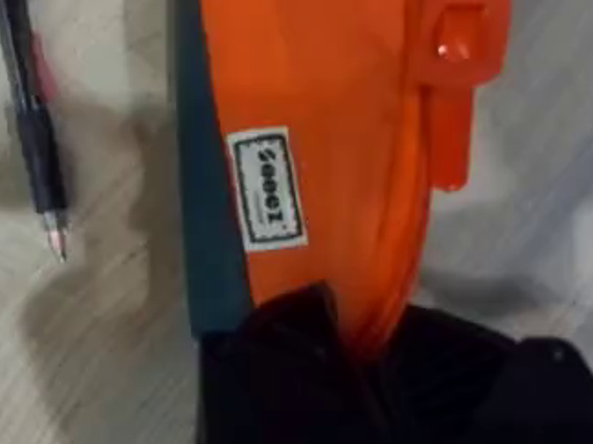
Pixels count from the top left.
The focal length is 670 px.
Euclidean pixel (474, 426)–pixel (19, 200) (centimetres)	15.9
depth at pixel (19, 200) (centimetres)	21.8
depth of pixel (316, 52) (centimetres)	18.4
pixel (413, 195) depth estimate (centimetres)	17.2
